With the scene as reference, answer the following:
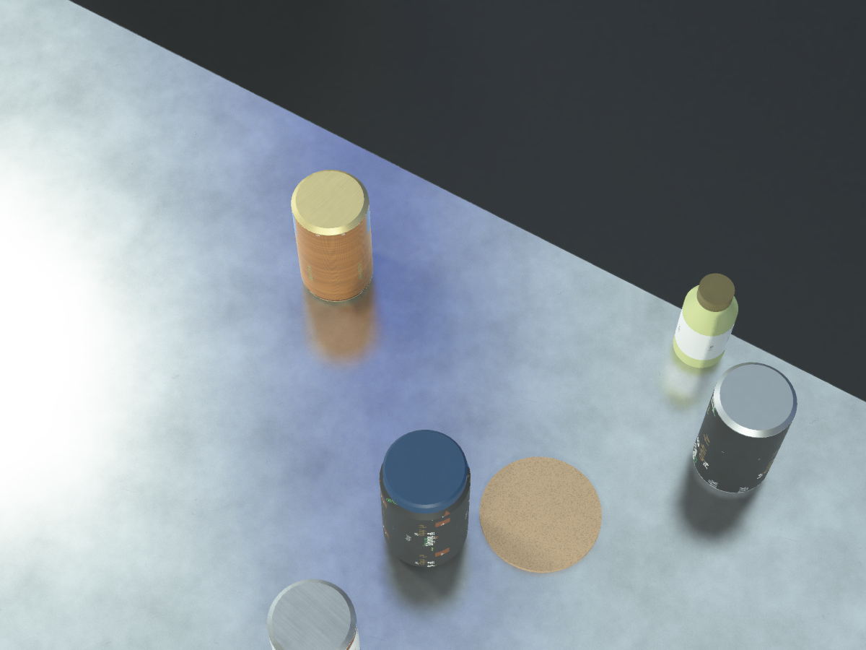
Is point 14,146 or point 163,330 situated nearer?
point 163,330

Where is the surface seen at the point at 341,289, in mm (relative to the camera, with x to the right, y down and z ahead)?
(-81, -32, 1405)

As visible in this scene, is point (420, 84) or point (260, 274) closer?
point (260, 274)

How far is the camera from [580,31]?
257.8cm

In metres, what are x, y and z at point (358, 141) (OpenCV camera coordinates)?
(-0.117, -0.287, 2.473)

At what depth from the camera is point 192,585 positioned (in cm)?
130.1

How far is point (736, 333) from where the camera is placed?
2312 mm

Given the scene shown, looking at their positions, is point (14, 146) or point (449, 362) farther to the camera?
point (14, 146)

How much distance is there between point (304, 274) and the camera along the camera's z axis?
1412mm

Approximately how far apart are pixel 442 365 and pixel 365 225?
14.6 centimetres

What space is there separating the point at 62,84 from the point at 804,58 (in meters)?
1.407

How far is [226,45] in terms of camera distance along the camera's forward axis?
8.409 feet

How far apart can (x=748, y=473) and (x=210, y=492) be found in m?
0.450

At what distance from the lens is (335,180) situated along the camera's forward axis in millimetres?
1345

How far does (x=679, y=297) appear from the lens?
92.12 inches

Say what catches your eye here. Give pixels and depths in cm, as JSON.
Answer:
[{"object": "can", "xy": [744, 427], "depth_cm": 123.5}, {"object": "coaster", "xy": [540, 514], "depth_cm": 132.6}]

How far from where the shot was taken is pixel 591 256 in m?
2.374

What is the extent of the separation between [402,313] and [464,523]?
0.774ft
